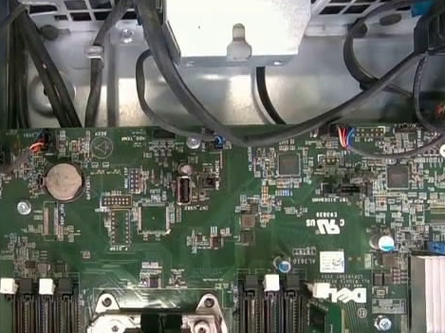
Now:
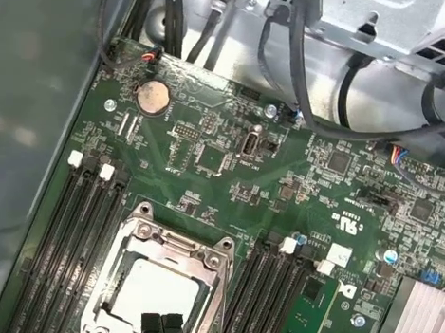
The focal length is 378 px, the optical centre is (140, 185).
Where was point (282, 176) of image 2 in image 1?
[236, 205]
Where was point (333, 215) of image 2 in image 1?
[308, 223]
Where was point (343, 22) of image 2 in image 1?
[209, 48]
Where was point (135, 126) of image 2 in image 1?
[59, 218]
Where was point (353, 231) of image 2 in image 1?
[336, 230]
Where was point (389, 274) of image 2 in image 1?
[394, 260]
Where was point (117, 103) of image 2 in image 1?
[30, 203]
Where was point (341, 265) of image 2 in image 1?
[338, 271]
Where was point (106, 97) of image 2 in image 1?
[17, 200]
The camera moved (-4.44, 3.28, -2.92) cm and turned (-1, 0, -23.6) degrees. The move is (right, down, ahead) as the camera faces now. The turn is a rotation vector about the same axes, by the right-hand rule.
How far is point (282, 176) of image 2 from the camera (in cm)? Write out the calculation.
Same point in image 1: (236, 205)
Lens distortion: small
Without the rotation = (236, 205) rotated by (1, 0, 23.6) degrees = (221, 235)
Parallax in x = 221 - 282 = -61 px
Pixels from centre = 221 - 140 = 81 px
Depth = (focal length * move right - pixels from centre * move ahead) / parallax = (378 * (-4.44) - 81 * (-2.92)) / (-61) = (-1678.32 - (-236.52)) / (-61) = -1441.8 / (-61) = 23.6 cm
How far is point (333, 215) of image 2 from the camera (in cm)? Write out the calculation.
Same point in image 1: (308, 223)
Lens distortion: small
Without the rotation = (308, 223) rotated by (1, 0, 23.6) degrees = (280, 280)
Parallax in y = 280 - 215 = 65 px
Pixels from centre = 280 - 185 = 95 px
Depth = (focal length * move down - pixels from centre * move ahead) / parallax = (378 * 3.28 - 95 * (-2.92)) / 65 = (1239.84 - (-277.4)) / 65 = 1517.24 / 65 = 23.3 cm
